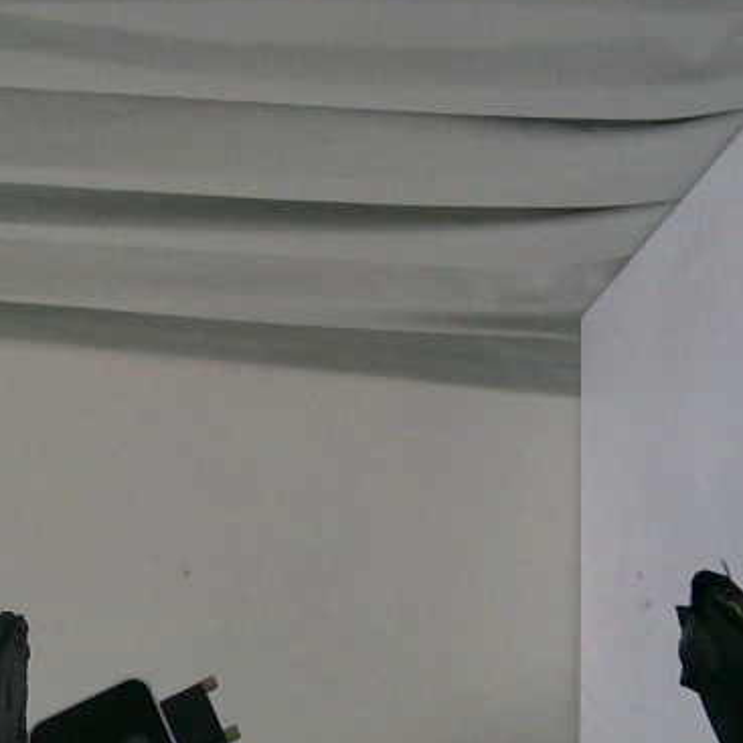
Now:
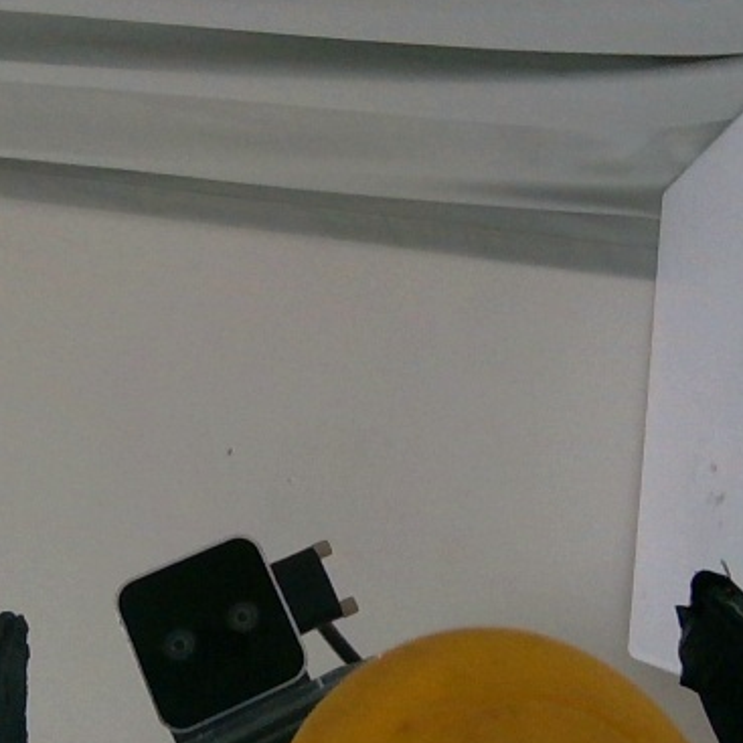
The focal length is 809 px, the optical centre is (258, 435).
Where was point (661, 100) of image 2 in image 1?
[564, 242]
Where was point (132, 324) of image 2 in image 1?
[90, 452]
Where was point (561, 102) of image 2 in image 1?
[476, 245]
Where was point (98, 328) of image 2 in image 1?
[57, 457]
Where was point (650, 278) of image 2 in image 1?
[575, 394]
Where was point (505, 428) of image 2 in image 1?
[448, 540]
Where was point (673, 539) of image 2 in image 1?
[611, 644]
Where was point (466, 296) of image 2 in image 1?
[406, 417]
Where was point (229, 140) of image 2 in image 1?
[178, 282]
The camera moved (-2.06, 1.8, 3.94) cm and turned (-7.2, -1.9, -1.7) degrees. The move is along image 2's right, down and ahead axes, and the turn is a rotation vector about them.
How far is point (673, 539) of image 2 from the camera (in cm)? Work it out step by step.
Same point in image 1: (611, 644)
Lens distortion: small
Without the rotation = (611, 644) rotated by (7.2, 1.9, 1.7) degrees = (629, 551)
Parallax in x = 629 - 673 = -44 px
Pixels from centre = 629 - 258 = 371 px
Depth = (focal length * move right - pixels from centre * move ahead) / parallax = (809 * (-2.06) - 371 * 3.94) / (-44) = (-1666.54 - 1461.74) / (-44) = -3128.28 / (-44) = 71.1 cm
